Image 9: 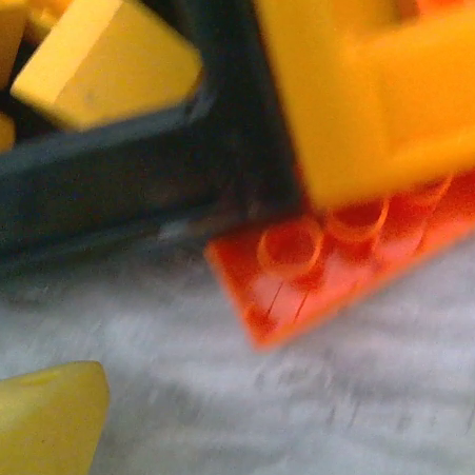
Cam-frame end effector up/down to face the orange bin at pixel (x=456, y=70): Up.
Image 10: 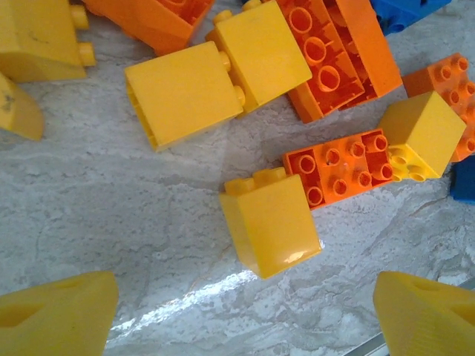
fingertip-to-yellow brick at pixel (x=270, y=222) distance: 39 mm.
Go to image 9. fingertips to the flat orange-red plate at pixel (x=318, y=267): Right: 4 mm; up: 27 mm; forward: 6 mm.
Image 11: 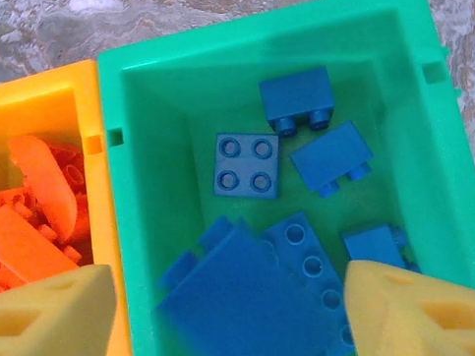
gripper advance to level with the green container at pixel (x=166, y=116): 99 mm.
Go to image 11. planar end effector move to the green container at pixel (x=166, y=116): Left: 29 mm; up: 3 mm.
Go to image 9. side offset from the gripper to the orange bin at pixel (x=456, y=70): Right: 25 mm.
